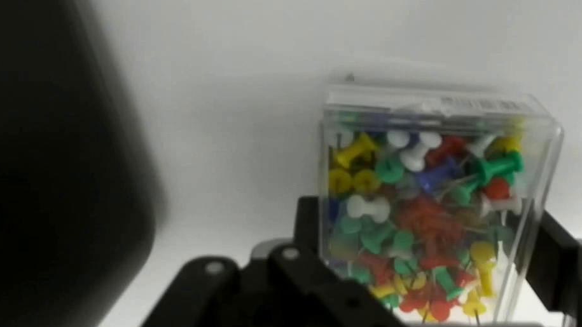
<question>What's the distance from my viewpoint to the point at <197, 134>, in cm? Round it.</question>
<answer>Maybe 19 centimetres.</answer>
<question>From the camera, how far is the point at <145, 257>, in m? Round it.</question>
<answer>I'd estimate 0.20 metres.</answer>
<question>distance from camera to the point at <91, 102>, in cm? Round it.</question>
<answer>Looks like 17 centimetres.</answer>
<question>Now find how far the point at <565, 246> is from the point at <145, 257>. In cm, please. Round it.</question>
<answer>Somewhere around 16 centimetres.</answer>
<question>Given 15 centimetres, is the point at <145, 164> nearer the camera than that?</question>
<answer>no</answer>
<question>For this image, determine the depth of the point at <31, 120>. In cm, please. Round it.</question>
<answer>Looks like 14 centimetres.</answer>
